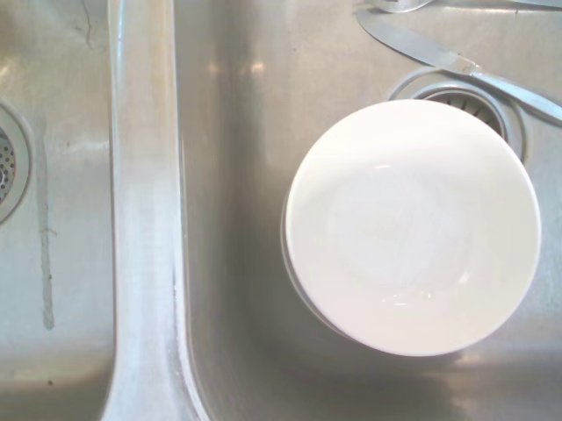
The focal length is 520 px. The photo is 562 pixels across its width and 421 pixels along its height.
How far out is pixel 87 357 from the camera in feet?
1.419

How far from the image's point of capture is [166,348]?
0.752ft

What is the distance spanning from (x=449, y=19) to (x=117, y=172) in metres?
0.331

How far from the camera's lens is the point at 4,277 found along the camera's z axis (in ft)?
1.433

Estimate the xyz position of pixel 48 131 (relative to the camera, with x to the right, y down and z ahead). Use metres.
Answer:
(-0.201, -0.069, 0.445)

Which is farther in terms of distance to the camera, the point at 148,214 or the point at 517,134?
the point at 517,134

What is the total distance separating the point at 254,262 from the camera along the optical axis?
0.436 metres

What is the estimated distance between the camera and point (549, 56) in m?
0.444

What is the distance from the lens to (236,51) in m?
0.432

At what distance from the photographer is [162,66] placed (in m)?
0.240

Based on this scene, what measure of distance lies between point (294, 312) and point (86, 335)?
0.562ft

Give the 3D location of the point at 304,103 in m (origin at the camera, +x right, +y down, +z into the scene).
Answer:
(0.013, -0.093, 0.443)

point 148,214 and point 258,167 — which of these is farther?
point 258,167

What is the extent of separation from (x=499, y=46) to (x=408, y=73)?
0.258 feet

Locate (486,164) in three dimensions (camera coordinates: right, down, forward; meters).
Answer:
(0.124, -0.031, 0.331)

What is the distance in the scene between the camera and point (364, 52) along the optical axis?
0.445 metres

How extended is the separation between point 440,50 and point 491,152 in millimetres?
151

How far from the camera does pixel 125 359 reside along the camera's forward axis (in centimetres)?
22.8

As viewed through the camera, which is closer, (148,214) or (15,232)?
(148,214)

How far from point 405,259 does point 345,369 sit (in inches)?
5.39

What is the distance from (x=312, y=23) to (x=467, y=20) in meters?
0.130
